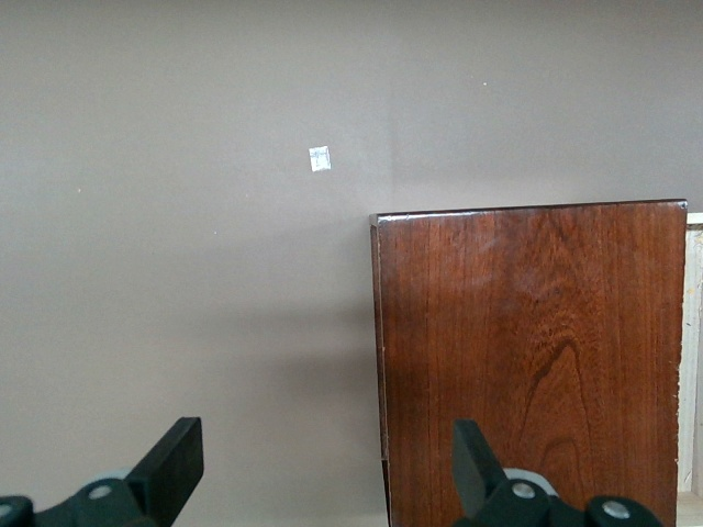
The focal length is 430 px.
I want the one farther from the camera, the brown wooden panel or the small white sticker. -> That's the small white sticker.
